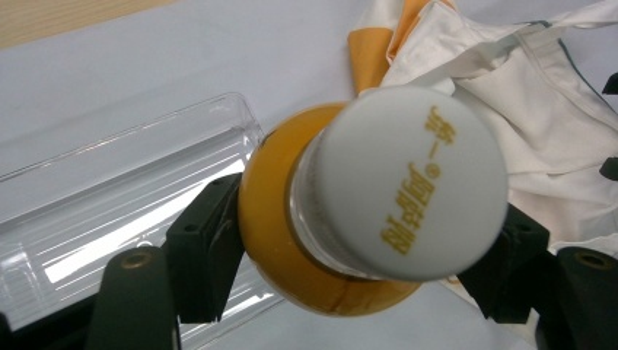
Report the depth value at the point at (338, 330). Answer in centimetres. 30.3 centimetres
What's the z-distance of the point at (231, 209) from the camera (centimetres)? 8.6 centimetres
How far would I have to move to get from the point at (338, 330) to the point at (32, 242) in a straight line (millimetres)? 283 millimetres
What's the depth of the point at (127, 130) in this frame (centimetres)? 29.4 centimetres
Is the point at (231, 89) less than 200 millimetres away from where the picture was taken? nope
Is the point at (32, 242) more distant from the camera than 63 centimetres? nope
